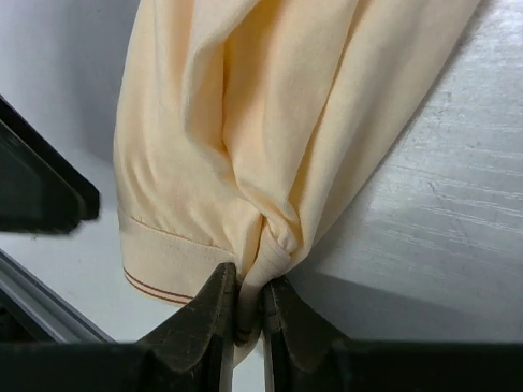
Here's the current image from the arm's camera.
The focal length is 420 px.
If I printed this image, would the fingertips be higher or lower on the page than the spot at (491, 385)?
The fingertips are higher in the image.

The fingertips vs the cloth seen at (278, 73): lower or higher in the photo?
The fingertips are lower in the photo.

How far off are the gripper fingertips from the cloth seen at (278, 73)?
The distance from the fingertips to the cloth seen at (278, 73) is 7.0 centimeters.

